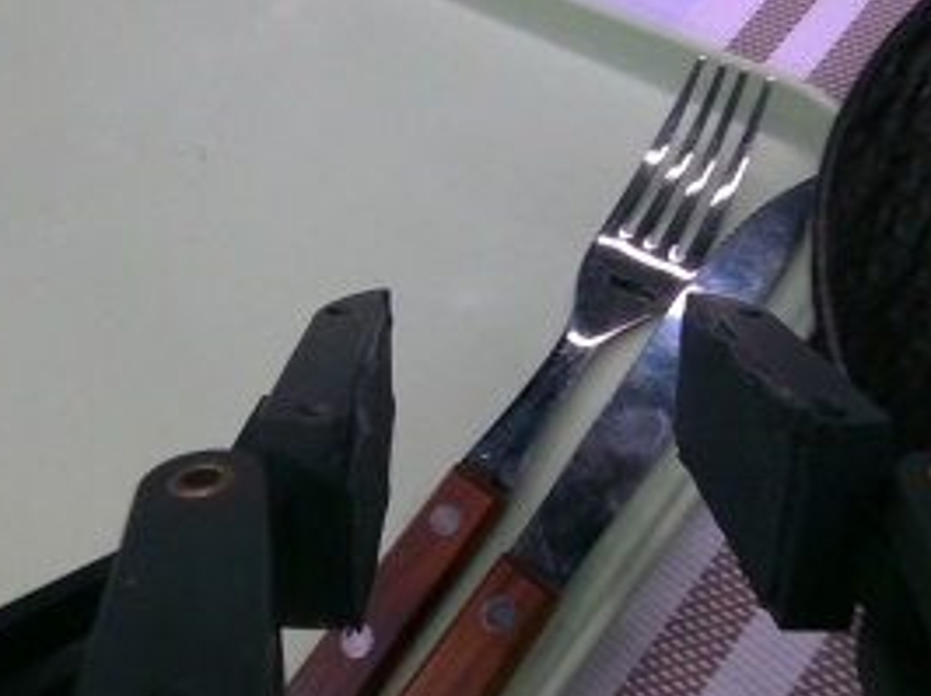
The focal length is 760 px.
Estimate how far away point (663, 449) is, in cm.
14.7
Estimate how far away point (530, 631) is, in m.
0.13
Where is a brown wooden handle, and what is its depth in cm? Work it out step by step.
Pixel: (481, 648)
Endpoints: (446, 637), (506, 679)
Apparent size = √((506 − 446)² + (679 − 637)²) = 73 px
True size ≈ 1.2 cm
Depth = focal length × true size ÷ apparent size = 760 × 1.2 ÷ 73 = 12.5 cm
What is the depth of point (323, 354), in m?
0.09
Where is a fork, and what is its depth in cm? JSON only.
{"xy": [649, 250], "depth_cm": 17.0}
